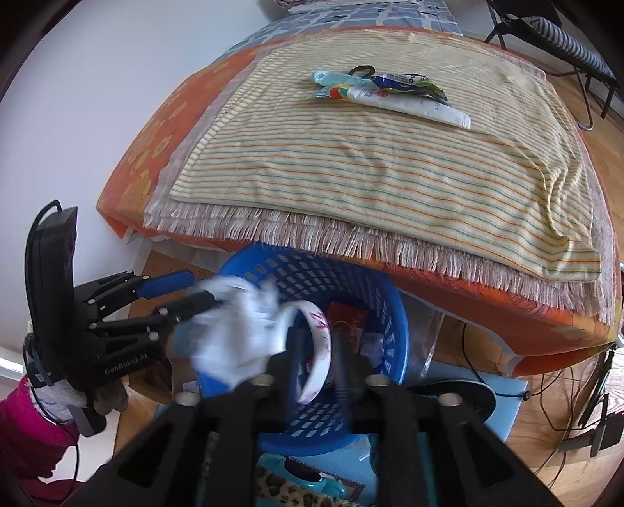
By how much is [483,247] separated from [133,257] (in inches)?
40.27

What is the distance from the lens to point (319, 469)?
38.3cm

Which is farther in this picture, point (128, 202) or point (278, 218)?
point (128, 202)

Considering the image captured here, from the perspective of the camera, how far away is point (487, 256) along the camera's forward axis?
150 mm

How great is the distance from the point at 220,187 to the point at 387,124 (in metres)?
0.201

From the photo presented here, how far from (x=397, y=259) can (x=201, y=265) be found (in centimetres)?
62.5

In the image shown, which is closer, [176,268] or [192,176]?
[192,176]

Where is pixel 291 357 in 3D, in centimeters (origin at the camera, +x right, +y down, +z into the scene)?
(-1.0, 3.6, 9.6)

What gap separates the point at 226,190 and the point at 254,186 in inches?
1.57

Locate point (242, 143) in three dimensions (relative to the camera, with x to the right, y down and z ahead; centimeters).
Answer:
(-9.3, -16.4, 26.9)

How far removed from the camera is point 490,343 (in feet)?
1.205

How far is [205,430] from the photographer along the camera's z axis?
6.2 cm

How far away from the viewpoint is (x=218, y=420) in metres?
0.063

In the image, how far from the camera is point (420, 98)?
19.2 centimetres

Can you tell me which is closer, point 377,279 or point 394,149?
point 394,149

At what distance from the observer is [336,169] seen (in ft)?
0.698

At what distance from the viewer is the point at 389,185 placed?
19.0 cm
